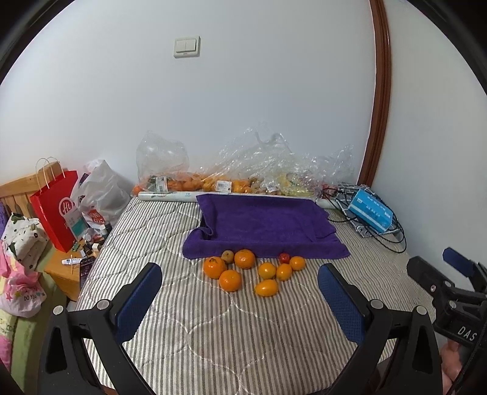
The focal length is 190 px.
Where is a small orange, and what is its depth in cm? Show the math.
Pixel: (230, 280)
Opposite edges: (218, 280), (242, 280)
Span in pixels = 242 - 218 = 24 px
Physical span ~ 4.1 cm
Distance from the camera = focal length * physical span / span in pixels = 190 * 4.1 / 24 = 32.5 cm
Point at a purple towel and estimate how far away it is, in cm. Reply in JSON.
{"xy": [264, 225], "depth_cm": 49.4}
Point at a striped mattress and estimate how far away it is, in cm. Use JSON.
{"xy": [213, 334], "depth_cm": 25.0}
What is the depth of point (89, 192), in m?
0.484
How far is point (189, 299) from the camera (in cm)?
30.0
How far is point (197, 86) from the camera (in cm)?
51.4
